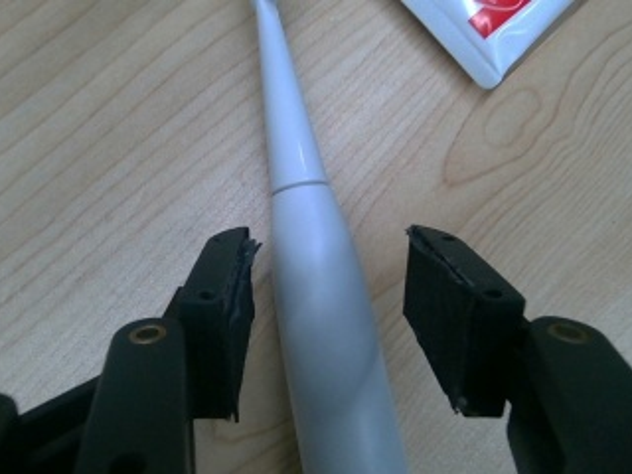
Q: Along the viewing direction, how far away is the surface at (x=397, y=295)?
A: I'd estimate 12.6 cm.
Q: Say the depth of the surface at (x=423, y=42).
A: Roughly 14.1 cm from the viewpoint.
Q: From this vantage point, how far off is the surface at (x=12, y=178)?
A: 11.8 cm, roughly.
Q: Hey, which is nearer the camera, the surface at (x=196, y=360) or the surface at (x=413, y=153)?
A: Pretty sure it's the surface at (x=196, y=360).
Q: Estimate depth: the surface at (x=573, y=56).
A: That's 14.7 cm.
